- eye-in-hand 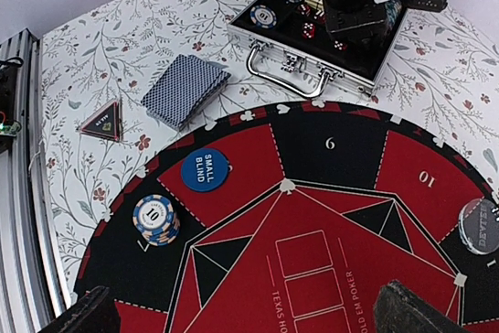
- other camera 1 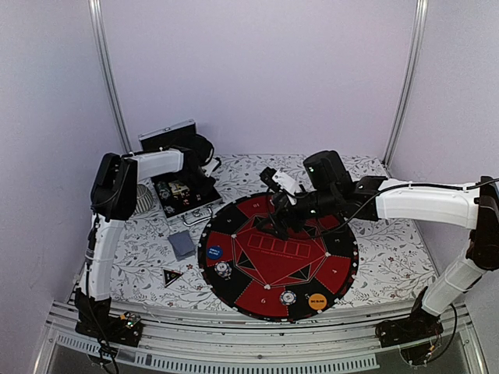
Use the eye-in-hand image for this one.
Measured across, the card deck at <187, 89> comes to 9.5 cm.
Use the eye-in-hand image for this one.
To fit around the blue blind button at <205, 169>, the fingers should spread 5.0 cm.
